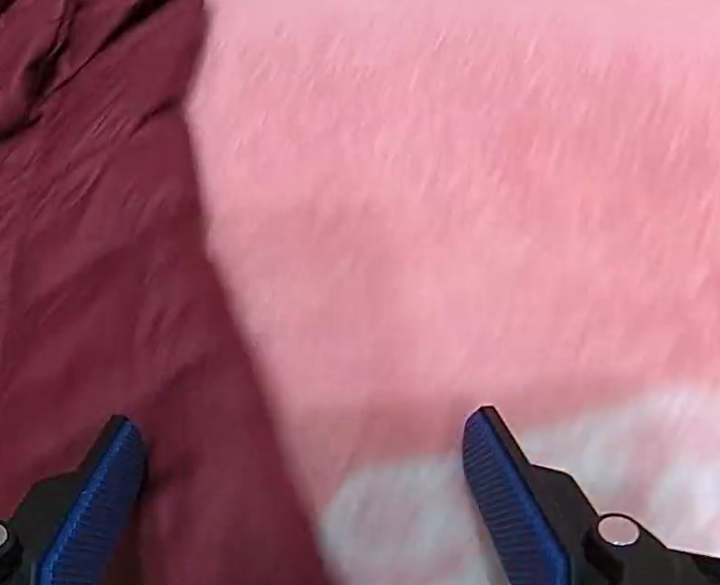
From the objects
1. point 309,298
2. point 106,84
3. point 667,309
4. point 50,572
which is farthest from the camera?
point 106,84

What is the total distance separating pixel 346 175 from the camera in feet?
0.595

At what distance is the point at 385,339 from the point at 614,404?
0.195ft

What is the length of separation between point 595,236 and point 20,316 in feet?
0.622

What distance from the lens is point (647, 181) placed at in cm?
15.1

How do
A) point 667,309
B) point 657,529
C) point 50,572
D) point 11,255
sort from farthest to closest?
point 11,255 > point 667,309 > point 657,529 > point 50,572

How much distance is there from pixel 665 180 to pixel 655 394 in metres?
0.067

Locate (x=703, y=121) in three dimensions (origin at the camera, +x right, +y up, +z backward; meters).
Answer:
(0.114, 0.054, -0.157)

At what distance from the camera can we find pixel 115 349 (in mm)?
161

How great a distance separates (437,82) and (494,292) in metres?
0.091

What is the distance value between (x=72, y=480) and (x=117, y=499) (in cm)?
1.7

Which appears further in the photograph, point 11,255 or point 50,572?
point 11,255

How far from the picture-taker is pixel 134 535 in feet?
0.421

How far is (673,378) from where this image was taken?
120 mm

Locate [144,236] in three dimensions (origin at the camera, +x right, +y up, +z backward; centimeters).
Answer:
(-7.3, 1.9, -18.3)

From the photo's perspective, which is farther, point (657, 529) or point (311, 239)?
point (311, 239)

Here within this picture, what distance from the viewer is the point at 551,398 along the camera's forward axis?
126 millimetres

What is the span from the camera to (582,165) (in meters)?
0.160

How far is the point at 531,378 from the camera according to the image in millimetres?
131

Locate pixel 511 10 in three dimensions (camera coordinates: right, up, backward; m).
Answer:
(0.065, 0.115, -0.211)

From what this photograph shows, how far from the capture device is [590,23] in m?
0.196

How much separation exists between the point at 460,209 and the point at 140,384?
4.10 inches

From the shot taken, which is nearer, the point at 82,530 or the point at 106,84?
the point at 82,530
